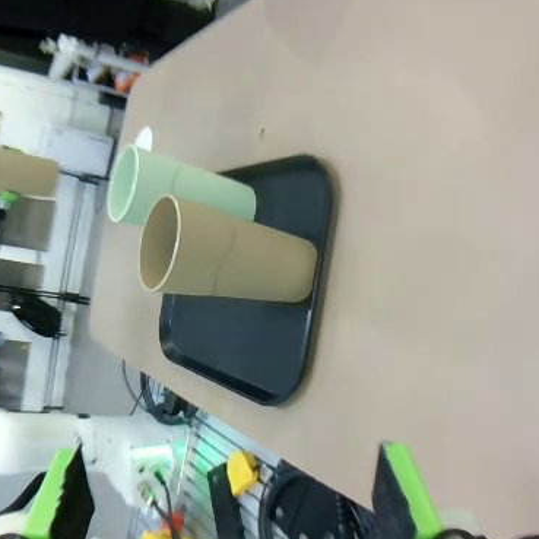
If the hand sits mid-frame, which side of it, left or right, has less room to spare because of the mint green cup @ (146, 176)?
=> left
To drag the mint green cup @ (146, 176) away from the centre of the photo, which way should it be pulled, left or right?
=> left
